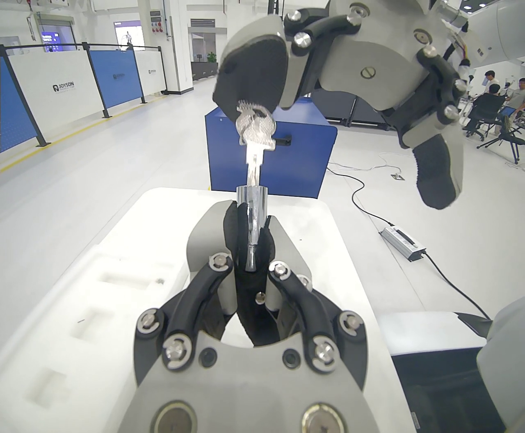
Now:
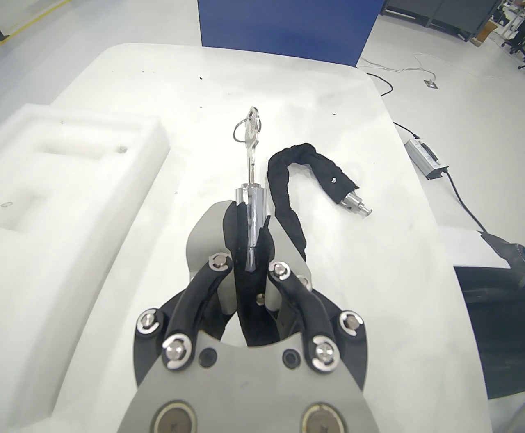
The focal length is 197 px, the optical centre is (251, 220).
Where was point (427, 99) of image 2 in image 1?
[396, 190]
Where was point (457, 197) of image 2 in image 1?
[441, 276]
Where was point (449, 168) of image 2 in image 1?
[427, 250]
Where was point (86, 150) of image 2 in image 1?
[136, 280]
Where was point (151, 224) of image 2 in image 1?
hidden
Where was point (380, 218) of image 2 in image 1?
hidden
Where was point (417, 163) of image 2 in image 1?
[397, 247]
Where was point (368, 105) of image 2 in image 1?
[325, 229]
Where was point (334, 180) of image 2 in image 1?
hidden
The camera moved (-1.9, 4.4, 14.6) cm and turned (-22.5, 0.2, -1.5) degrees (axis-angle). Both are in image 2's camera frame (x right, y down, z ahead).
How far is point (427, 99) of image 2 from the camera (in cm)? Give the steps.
In image 1: (396, 190)
Lens distortion: too large to triangulate
Depth ≈ 159.5 cm
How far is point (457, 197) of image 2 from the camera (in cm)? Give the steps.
In image 1: (441, 276)
Lens distortion: too large to triangulate
Depth ≈ 108.6 cm
